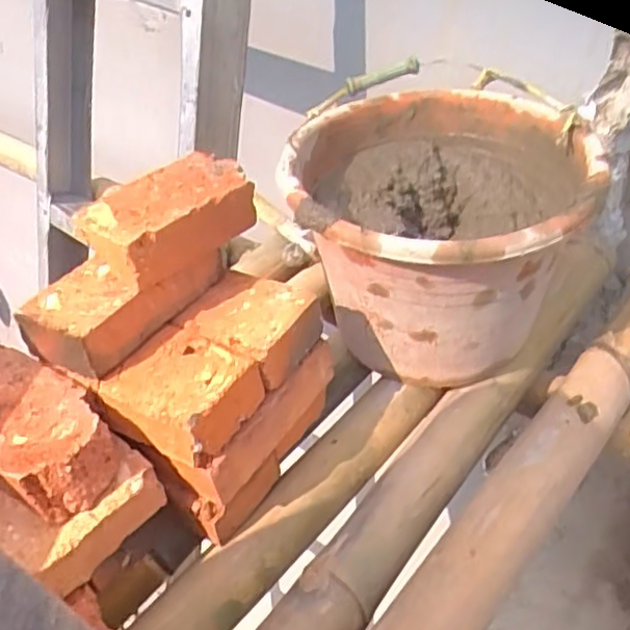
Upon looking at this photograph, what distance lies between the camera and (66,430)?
0.445m

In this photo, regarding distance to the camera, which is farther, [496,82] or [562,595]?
[562,595]

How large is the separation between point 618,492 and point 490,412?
1.595ft

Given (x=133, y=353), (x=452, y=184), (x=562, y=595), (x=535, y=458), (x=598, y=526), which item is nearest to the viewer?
(x=133, y=353)

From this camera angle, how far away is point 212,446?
1.525 feet

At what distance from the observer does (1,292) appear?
74.82 inches

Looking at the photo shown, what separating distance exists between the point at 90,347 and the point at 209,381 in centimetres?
8.4

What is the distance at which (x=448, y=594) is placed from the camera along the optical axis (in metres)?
0.475

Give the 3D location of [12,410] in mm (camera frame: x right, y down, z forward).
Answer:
(-207, 65, 460)

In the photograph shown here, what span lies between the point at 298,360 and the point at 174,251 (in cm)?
12.9

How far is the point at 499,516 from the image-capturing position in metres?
0.514

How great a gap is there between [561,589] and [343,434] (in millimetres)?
791

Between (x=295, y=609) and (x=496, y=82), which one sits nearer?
(x=295, y=609)

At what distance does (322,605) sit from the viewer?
0.485 m

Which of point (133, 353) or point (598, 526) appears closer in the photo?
point (133, 353)

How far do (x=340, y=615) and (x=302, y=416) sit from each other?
0.152 meters

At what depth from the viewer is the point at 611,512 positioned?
1002 millimetres

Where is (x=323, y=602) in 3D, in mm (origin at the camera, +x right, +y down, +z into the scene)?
(6, 208, 486)

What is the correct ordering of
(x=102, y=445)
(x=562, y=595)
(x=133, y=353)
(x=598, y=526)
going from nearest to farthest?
(x=102, y=445)
(x=133, y=353)
(x=598, y=526)
(x=562, y=595)

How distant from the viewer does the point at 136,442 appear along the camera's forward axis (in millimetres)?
487

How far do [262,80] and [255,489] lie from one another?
63.7 cm

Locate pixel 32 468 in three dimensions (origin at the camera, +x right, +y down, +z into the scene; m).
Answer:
(-0.179, 0.097, 0.426)

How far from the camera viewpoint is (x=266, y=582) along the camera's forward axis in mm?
515
